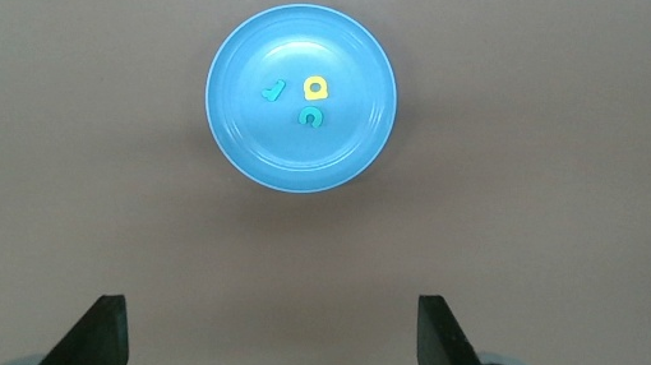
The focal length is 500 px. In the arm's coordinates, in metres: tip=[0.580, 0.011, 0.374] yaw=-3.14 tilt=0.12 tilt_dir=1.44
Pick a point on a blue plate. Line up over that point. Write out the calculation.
Blue plate: pixel (299, 91)
Going straight down, the gripper lands at: (301, 104)
Error right in the image: about -0.002 m
Error up in the image: about 0.014 m
Image right, in the arm's axes = (cos(yaw), sin(yaw)) = (cos(-3.14), sin(-3.14)) = (-1.000, -0.002)
Image up, in the arm's axes = (-sin(yaw), cos(yaw)) = (0.002, -1.000)
Move = error right * image right + error up * image up = -0.002 * (-1.000, -0.002) + 0.014 * (0.002, -1.000) = (0.002, -0.014) m
New position = tip + move = (0.580, 0.011) + (0.002, -0.014) = (0.582, -0.003) m
Distance to move = sqrt(0.002^2 + (-0.014)^2) = 0.014 m
Lined up to begin with (within 0.02 m)? 0.014 < 0.02, so yes
